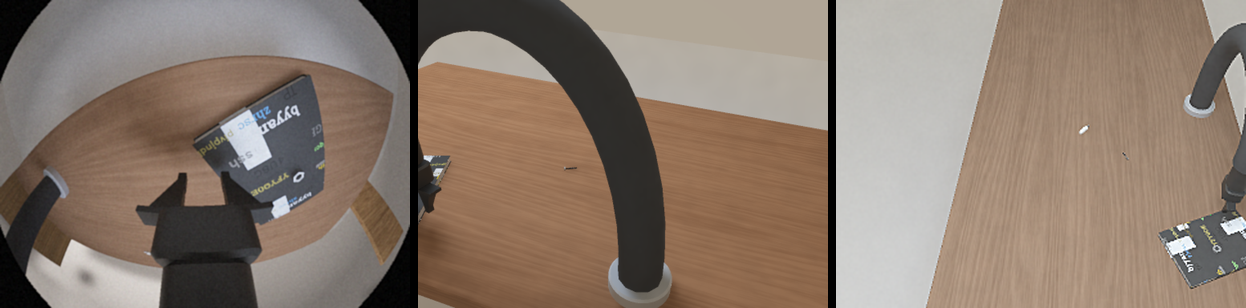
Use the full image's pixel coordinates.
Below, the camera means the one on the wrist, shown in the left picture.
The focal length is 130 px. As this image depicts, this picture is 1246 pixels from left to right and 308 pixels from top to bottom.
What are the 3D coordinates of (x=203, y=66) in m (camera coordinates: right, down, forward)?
(-0.002, -0.079, 0.103)

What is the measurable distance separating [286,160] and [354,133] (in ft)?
0.589

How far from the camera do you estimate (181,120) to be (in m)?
0.131

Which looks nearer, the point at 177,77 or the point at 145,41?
the point at 177,77

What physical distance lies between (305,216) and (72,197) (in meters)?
0.604

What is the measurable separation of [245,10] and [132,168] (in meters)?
1.085

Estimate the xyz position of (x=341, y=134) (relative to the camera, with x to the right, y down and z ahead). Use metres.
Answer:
(0.220, -0.032, 0.135)

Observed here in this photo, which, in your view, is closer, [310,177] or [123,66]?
[310,177]

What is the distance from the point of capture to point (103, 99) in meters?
0.113

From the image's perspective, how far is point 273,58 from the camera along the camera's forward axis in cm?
9.6

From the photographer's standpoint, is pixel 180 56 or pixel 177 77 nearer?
pixel 177 77

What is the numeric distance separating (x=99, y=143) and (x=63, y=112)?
151.4 centimetres

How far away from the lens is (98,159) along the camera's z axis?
15.3 centimetres

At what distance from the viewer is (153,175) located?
0.548 ft

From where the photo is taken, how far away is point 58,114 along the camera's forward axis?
0.785 metres

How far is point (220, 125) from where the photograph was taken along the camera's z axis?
0.130 metres

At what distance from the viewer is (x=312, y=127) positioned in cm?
11.8
